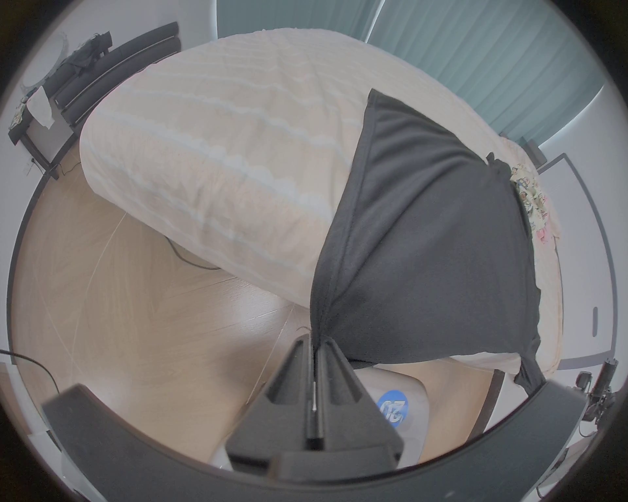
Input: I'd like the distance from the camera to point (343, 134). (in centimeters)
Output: 18.3 cm
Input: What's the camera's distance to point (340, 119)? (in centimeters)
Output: 19.0 cm
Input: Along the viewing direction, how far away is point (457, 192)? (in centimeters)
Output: 20.0 cm
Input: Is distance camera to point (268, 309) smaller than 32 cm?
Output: No
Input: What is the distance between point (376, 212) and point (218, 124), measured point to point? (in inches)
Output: 7.9 in
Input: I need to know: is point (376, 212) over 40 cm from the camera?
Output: No
